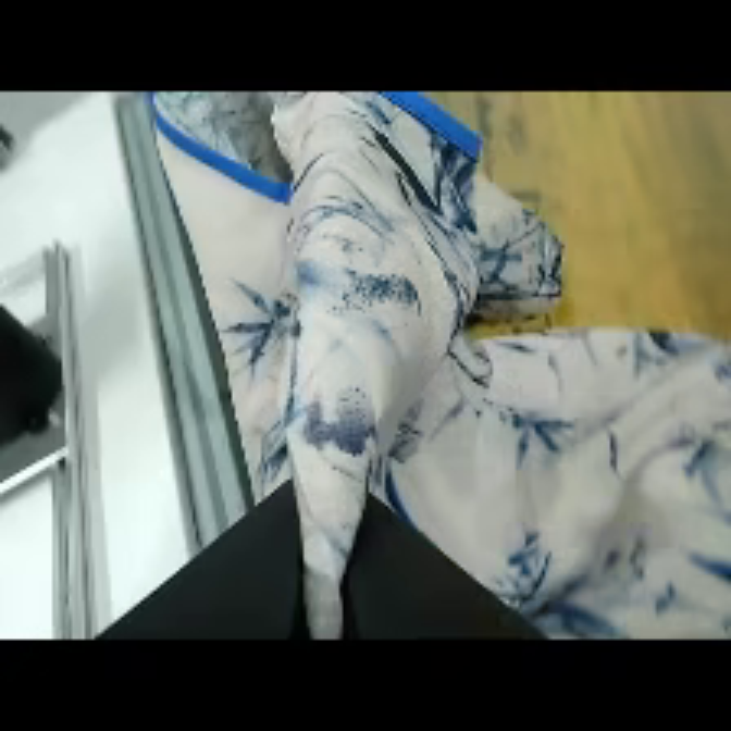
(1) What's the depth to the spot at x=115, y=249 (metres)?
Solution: It's roughly 0.779 metres from the lens.
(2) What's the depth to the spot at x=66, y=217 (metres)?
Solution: It's roughly 0.873 metres from the lens.
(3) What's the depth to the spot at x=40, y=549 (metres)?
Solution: It's roughly 0.559 metres from the lens.
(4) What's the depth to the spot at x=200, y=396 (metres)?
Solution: It's roughly 0.598 metres from the lens.
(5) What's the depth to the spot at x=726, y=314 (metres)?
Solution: It's roughly 0.432 metres from the lens.
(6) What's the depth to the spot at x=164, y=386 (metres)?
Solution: It's roughly 0.620 metres from the lens.
